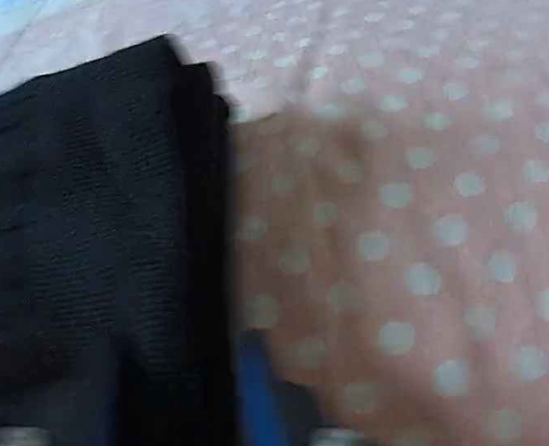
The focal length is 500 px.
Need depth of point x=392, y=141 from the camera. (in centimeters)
It's roughly 18.3 centimeters from the lens.
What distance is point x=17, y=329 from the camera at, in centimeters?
I'd estimate 14.0 centimeters.
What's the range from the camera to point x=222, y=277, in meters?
Somewhere near 0.153 meters.
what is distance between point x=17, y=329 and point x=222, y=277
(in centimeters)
About 6.7 centimeters, straight-line.
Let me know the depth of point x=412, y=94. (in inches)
Around 7.7 inches.
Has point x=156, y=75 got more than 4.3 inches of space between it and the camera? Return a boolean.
True
